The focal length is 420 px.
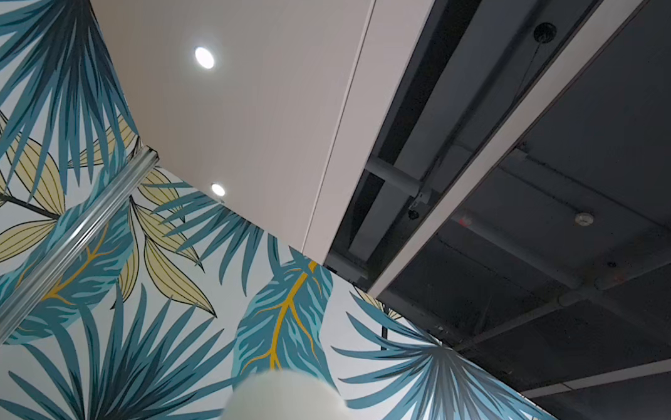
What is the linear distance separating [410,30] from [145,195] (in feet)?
4.359

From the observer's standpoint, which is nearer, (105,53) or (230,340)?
(105,53)

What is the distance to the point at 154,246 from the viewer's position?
81.9cm

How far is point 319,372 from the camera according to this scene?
774 mm

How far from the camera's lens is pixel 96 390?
68.1 centimetres

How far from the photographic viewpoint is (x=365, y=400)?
0.771m

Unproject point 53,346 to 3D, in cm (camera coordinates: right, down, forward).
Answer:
(-51.8, 23.5, 69.8)

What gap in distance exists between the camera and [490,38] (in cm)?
229.8

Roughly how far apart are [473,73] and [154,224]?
6.883ft

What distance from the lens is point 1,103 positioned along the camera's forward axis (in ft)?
1.756

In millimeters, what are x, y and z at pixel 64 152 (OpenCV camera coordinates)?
(-470, -92, 680)

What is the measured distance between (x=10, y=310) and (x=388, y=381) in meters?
0.711

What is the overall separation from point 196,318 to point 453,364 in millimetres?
508

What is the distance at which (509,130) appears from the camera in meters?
1.906

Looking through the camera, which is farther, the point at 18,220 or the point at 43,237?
the point at 43,237

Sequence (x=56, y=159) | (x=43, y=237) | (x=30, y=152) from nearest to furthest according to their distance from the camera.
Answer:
1. (x=30, y=152)
2. (x=56, y=159)
3. (x=43, y=237)

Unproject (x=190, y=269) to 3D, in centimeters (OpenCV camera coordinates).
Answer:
(-29.4, 11.4, 81.1)

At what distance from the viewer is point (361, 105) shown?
87.09 inches

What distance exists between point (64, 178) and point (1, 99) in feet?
0.649

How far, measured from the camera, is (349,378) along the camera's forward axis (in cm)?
78.1

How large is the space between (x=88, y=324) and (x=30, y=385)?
0.433 ft

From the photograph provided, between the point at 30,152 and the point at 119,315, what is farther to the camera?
the point at 119,315

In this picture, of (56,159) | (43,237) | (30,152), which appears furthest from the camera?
(43,237)
